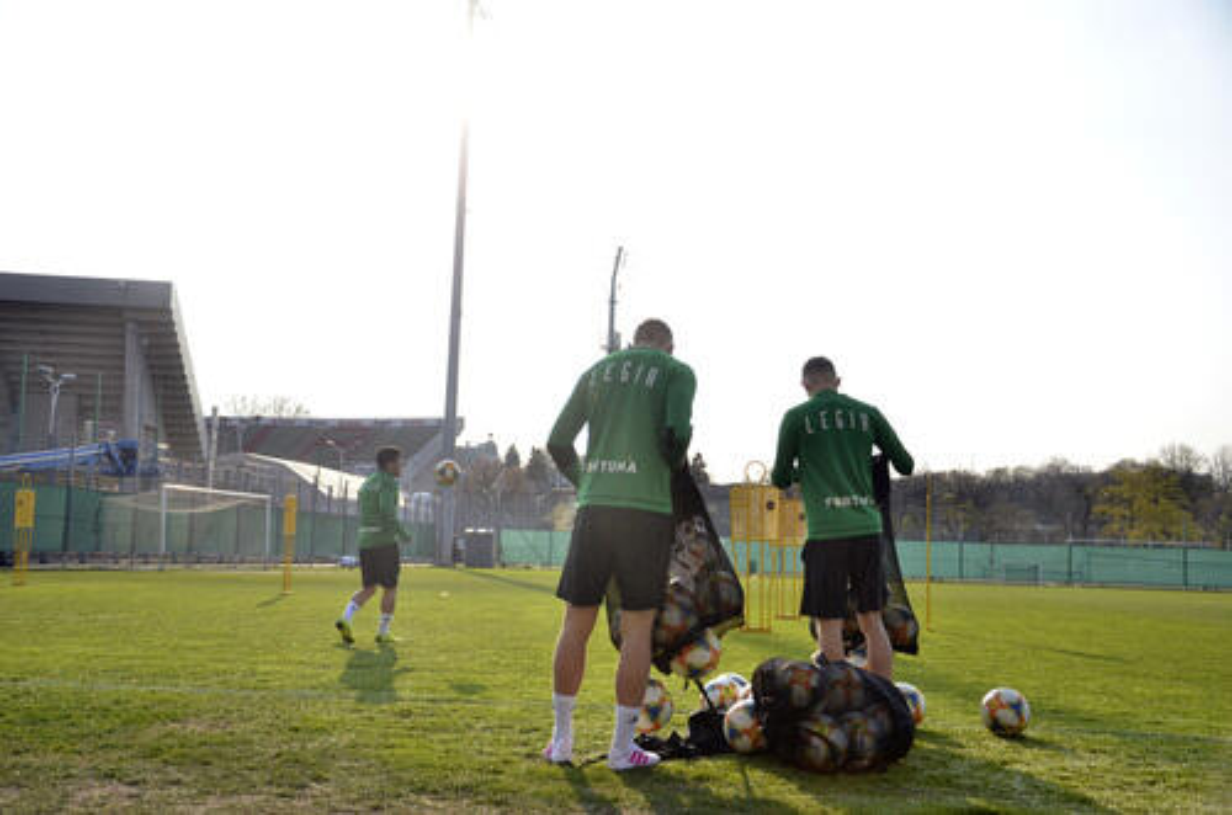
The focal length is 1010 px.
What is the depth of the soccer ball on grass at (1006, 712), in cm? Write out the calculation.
Edges: (1005, 686), (1005, 738)
Physical size ≈ 28.0 cm
Size in the image = 738 − 686 = 52 px
Distance from the camera = focal length × physical size ÷ size in the image = 1010 × 28.0 ÷ 52 = 543.8 cm
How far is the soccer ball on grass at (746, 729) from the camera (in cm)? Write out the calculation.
Edges: (744, 698), (744, 754)
Physical size ≈ 26.5 cm
Size in the image = 754 − 698 = 56 px
Distance from the camera = focal length × physical size ÷ size in the image = 1010 × 26.5 ÷ 56 = 477.9 cm
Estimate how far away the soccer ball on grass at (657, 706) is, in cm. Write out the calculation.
Edges: (660, 679), (648, 734)
Physical size ≈ 28.2 cm
Size in the image = √((660 − 648)² + (734 − 679)²) = 56 px
Distance from the camera = focal length × physical size ÷ size in the image = 1010 × 28.2 ÷ 56 = 508.6 cm
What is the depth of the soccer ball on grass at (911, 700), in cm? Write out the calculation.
Edges: (900, 681), (921, 723)
Physical size ≈ 25.5 cm
Size in the image = √((921 − 900)² + (723 − 681)²) = 47 px
Distance from the camera = focal length × physical size ÷ size in the image = 1010 × 25.5 ÷ 47 = 548.0 cm
